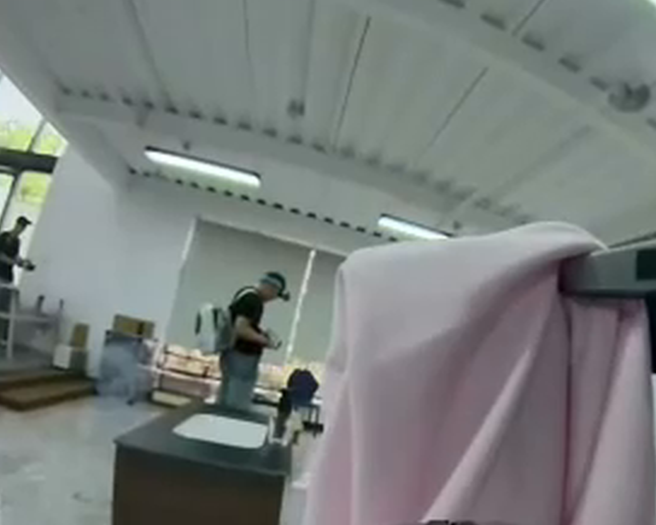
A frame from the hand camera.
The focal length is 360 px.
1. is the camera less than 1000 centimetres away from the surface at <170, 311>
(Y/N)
Y
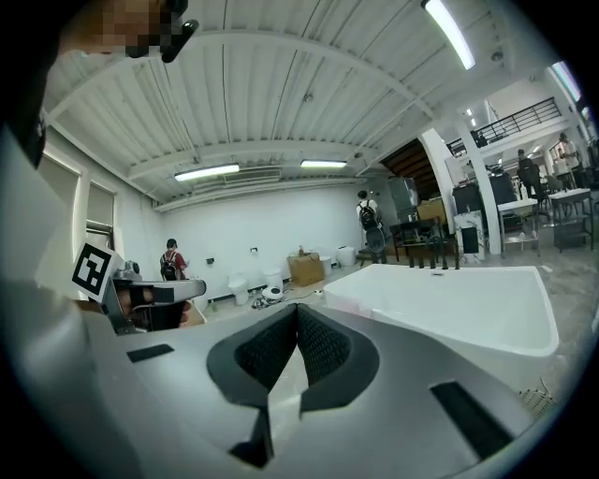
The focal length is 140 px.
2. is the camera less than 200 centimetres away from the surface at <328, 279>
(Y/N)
N
